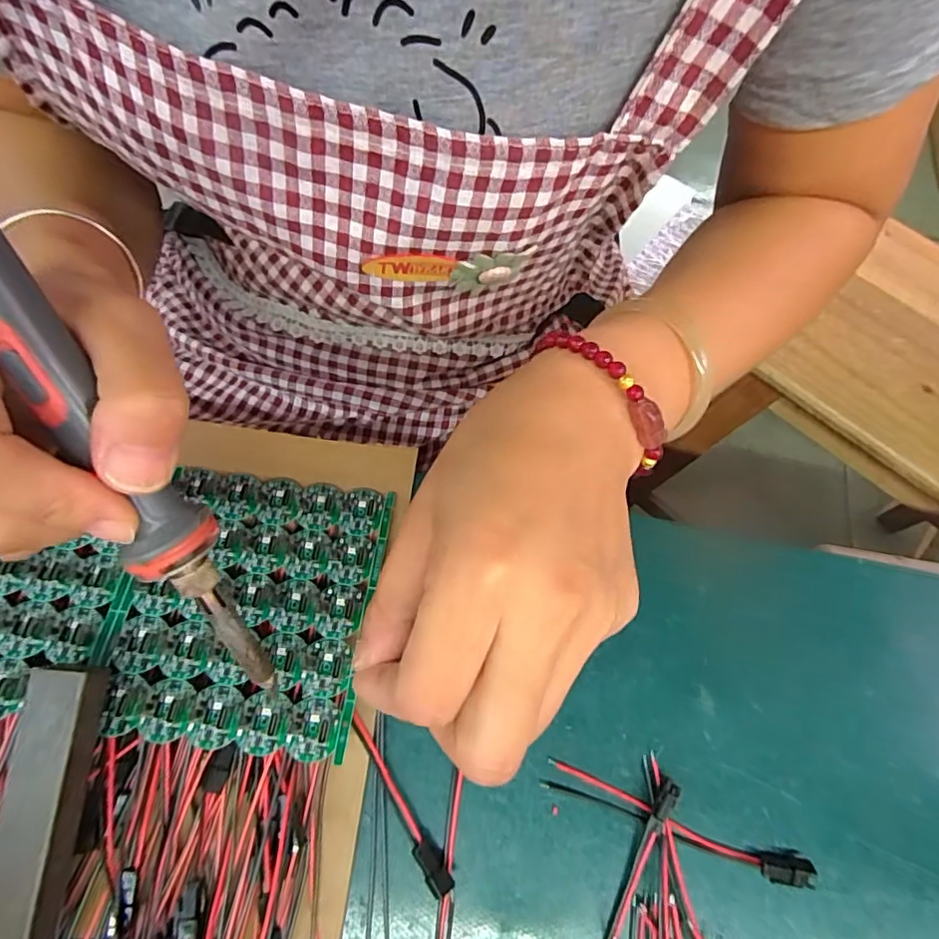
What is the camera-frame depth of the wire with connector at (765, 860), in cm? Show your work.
Edges: (552, 759), (817, 873)
Physical span parallel to the image plane ≈ 11.1 cm
Span in the image = √((817 - 552)² + (873 - 759)²) = 288 px
Focal length ≈ 550 px
Depth = focal length · physical span / span in the image = 550 · 11.1 / 288 = 21.2 cm
